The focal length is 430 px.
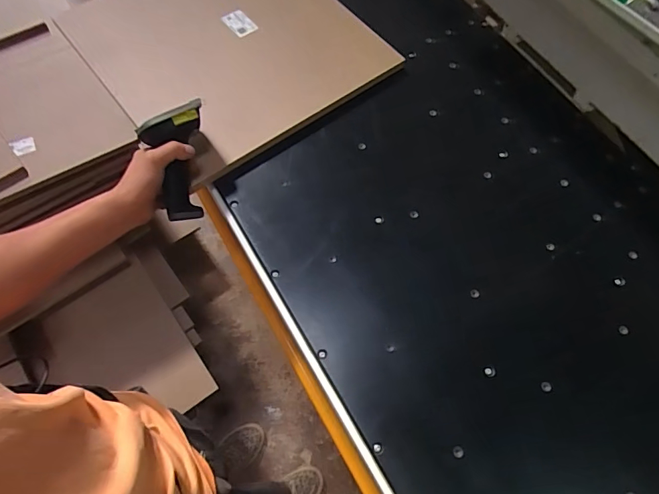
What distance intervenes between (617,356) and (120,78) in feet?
3.21

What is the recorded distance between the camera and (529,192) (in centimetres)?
65.4

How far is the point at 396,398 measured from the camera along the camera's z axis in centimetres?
52.9

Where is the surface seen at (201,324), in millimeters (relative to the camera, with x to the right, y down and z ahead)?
(-469, 283, 1583)

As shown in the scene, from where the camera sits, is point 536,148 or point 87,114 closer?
point 536,148

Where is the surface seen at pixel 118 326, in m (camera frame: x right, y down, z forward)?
(-0.617, 0.232, 1.264)

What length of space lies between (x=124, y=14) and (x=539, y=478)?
995mm

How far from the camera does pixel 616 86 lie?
2.906 feet

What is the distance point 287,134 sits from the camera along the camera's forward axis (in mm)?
666

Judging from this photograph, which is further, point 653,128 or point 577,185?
point 653,128

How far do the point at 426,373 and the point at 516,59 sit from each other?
55.2cm

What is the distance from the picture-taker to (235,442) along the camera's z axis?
1347mm

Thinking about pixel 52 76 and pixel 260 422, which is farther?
pixel 260 422

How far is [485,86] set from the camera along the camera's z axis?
28.64 inches

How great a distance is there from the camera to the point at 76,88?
37.70 inches

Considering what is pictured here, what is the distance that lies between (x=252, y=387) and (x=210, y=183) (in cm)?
101.0

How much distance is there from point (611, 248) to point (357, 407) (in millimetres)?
425

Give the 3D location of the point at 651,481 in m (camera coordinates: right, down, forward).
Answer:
(0.370, 0.270, 0.498)

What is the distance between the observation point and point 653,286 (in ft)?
1.95

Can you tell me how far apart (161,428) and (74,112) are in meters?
0.80

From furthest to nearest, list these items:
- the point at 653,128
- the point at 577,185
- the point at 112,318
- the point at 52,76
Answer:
1. the point at 112,318
2. the point at 52,76
3. the point at 653,128
4. the point at 577,185

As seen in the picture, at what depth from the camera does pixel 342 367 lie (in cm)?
54.3

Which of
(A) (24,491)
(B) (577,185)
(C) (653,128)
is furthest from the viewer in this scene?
(C) (653,128)
